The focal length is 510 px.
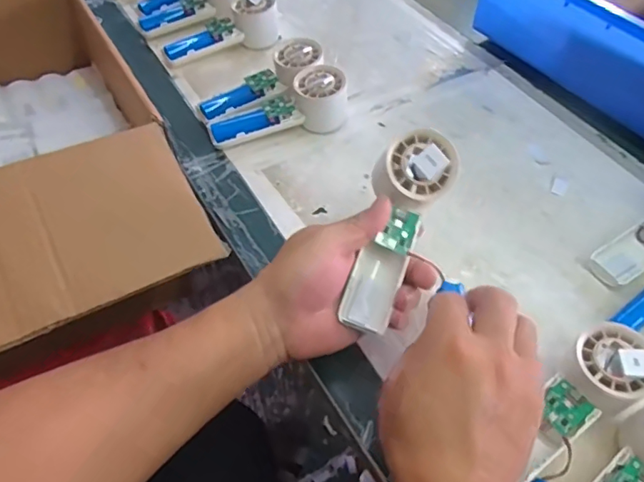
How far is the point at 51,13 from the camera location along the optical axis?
63.6 cm

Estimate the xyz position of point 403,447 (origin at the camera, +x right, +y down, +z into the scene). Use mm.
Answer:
(45, 114, 282)

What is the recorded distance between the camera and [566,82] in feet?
2.094

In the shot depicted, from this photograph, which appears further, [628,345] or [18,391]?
[628,345]

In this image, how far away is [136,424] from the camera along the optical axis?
317 mm

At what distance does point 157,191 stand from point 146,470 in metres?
0.215

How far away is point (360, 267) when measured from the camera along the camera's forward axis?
38.7cm

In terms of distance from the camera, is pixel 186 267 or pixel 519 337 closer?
pixel 519 337

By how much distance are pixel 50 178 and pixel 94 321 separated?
4.82 inches

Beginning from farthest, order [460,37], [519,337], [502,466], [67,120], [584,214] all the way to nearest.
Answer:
[460,37] → [67,120] → [584,214] → [519,337] → [502,466]

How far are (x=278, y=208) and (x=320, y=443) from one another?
2.372 feet

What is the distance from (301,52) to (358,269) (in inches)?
11.86

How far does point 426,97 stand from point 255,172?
0.240 metres

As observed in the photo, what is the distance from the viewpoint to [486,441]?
0.271 metres

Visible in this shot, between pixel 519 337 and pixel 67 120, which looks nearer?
pixel 519 337

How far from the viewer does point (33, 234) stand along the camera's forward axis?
39.1 centimetres

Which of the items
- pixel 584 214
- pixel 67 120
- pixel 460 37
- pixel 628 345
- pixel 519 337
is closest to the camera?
pixel 519 337

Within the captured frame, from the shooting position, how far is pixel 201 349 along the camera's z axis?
33.7 cm

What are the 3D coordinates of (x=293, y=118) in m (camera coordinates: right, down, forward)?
(-0.031, -0.132, 0.552)

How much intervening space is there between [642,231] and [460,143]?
0.199 m

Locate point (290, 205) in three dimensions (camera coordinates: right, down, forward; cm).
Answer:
(-3.1, -3.5, 51.2)

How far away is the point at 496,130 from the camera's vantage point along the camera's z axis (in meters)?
0.588

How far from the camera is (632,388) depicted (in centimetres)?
35.6
